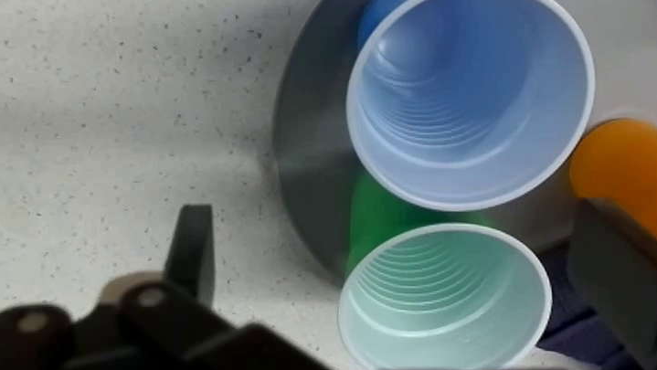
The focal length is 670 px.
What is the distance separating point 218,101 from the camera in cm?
37.2

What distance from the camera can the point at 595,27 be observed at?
373 millimetres

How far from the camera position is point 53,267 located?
1.350 feet

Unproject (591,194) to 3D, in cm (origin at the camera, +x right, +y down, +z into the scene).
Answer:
(14.3, 0.4, 38.0)

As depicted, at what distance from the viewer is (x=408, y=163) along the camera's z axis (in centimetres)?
29.3

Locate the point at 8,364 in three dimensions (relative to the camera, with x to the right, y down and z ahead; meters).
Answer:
(-0.046, 0.026, 0.093)

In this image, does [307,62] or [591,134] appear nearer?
[307,62]

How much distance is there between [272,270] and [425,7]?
18.8 centimetres

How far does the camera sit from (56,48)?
34.8 centimetres

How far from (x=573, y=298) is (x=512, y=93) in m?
0.185

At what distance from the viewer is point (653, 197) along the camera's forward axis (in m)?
0.325

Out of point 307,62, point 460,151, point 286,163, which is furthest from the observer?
point 286,163

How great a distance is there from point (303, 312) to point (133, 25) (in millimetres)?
216

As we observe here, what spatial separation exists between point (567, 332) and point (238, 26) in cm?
27.7

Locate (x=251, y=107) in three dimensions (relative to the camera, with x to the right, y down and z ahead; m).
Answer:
(-0.044, -0.044, 0.376)

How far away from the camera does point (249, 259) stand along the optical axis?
42.3 centimetres

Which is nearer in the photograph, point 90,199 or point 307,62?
point 307,62

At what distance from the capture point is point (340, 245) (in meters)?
0.416

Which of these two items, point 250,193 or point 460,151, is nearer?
point 460,151

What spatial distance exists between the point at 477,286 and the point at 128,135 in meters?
0.207

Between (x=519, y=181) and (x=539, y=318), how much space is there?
0.228 feet

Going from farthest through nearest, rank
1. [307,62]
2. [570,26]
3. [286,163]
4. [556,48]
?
[286,163], [307,62], [556,48], [570,26]

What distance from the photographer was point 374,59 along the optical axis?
14.30 inches
